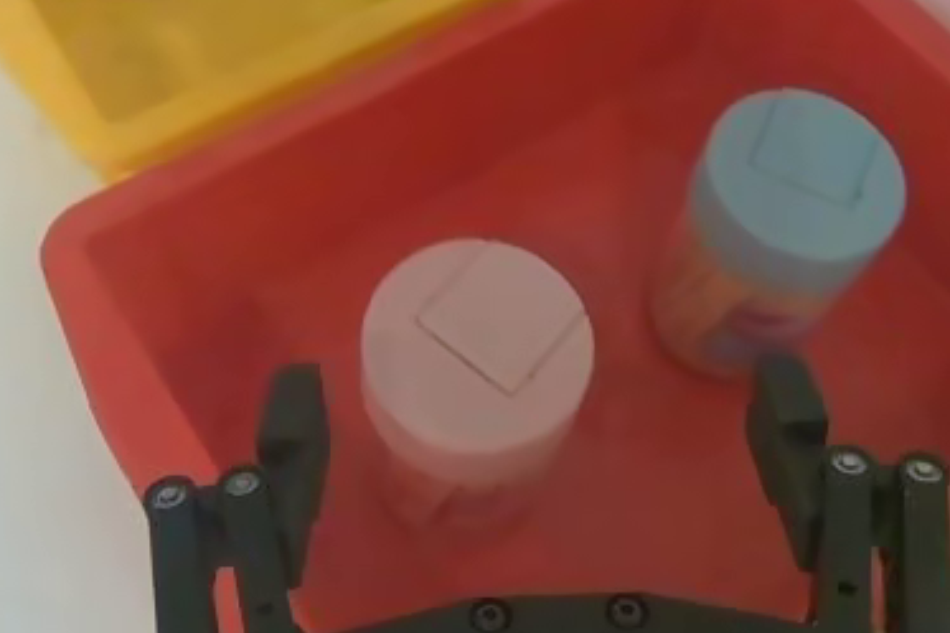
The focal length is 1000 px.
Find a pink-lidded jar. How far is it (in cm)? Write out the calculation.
Location: (473, 382)
Edges: (364, 382), (588, 382)
Apparent size = 588 - 364 = 224 px
Real size ≈ 4.6 cm
Distance = focal length × real size / apparent size = 1000 × 4.6 / 224 = 20.5 cm
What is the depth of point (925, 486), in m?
0.14
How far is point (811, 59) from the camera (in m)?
0.32
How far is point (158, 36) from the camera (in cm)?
34.7
